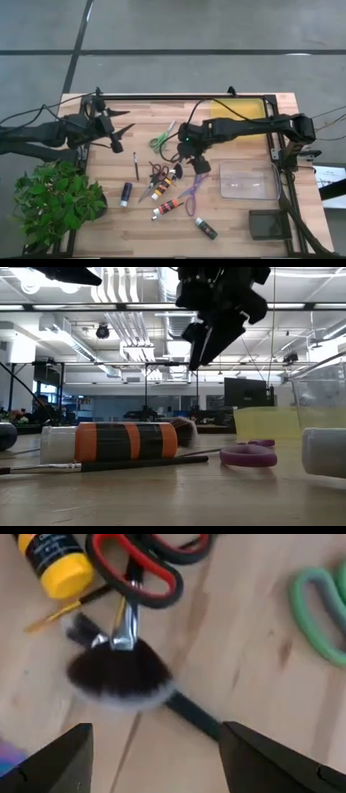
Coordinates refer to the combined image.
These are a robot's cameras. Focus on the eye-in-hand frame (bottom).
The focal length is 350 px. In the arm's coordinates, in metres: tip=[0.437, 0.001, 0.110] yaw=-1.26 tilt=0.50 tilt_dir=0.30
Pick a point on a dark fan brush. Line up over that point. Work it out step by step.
Dark fan brush: pixel (118, 674)
Going straight down, the gripper lands at: (148, 737)
Error right in the image ≈ -0.019 m
Error up in the image ≈ 0.038 m
Image right, in the arm's axes = (cos(yaw), sin(yaw)) = (cos(-1.26), sin(-1.26)) = (0.306, -0.952)
Image up, in the arm's axes = (-sin(yaw), cos(yaw)) = (0.952, 0.306)
Move = error right · image right + error up · image up = -0.019 · (0.306, -0.952) + 0.038 · (0.952, 0.306) = (0.030, 0.030) m
Goal = tip + move = (0.437, 0.001) + (0.030, 0.030) = (0.467, 0.031) m
Length of the move = √(0.030² + 0.030²) = 0.042 m
Lined up before the move (within 0.02 m)? 0.042 ≥ 0.02, so no
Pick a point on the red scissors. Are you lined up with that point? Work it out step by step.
Red scissors: pixel (139, 537)
Going straight down, the gripper lands at: (148, 737)
Error right in the image ≈ -0.006 m
Error up in the image ≈ 0.124 m
Image right, in the arm's axes = (cos(yaw), sin(yaw)) = (cos(-1.26), sin(-1.26)) = (0.306, -0.952)
Image up, in the arm's axes = (-sin(yaw), cos(yaw)) = (0.952, 0.306)
Move = error right · image right + error up · image up = -0.006 · (0.306, -0.952) + 0.124 · (0.952, 0.306) = (0.116, 0.044) m
Goal = tip + move = (0.437, 0.001) + (0.116, 0.044) = (0.553, 0.045) m
Length of the move = √(0.116² + 0.044²) = 0.124 m
Lined up (within 0.02 m)? 0.124 ≥ 0.02, so no
